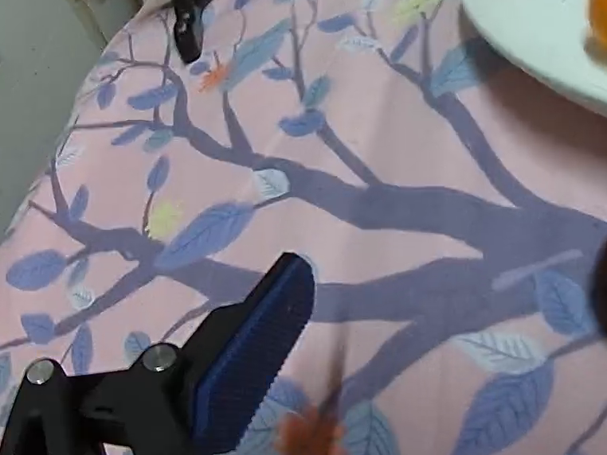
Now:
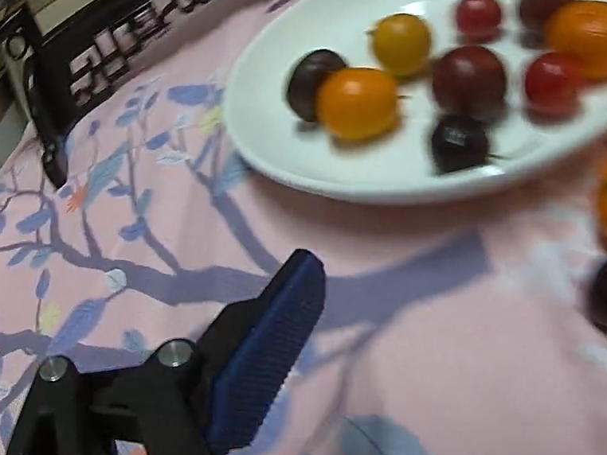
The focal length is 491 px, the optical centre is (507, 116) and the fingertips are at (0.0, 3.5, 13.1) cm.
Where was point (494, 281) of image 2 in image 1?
out of view
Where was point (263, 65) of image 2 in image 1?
out of view
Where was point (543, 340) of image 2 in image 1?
out of view
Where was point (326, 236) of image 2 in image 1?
[596, 169]
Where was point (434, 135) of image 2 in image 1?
out of view
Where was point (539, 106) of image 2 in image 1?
out of view
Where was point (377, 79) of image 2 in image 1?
out of view
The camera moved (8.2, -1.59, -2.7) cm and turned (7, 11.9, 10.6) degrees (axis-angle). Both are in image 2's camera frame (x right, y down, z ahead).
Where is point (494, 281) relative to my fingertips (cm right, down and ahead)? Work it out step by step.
Match in image 1: out of view, so can't triangulate
Depth by eye ≈ 17.9 cm
Right of the camera ≈ -0.5 cm
Down from the camera ≈ 6.3 cm
From the fingertips = (right, down, depth) − fingertips = (-0.5, 6.3, 17.9) − (0.0, 3.5, 13.1) = (-0.5, 2.8, 4.8) cm
Is that point where the fingertips would close? no
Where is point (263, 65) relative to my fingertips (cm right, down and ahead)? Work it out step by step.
Match in image 1: out of view, so can't triangulate
Depth by eye ≈ 28.1 cm
Right of the camera ≈ -15.4 cm
Down from the camera ≈ -3.2 cm
From the fingertips = (right, down, depth) − fingertips = (-15.4, -3.2, 28.1) − (0.0, 3.5, 13.1) = (-15.4, -6.7, 15.0) cm
Is that point where the fingertips would close? no
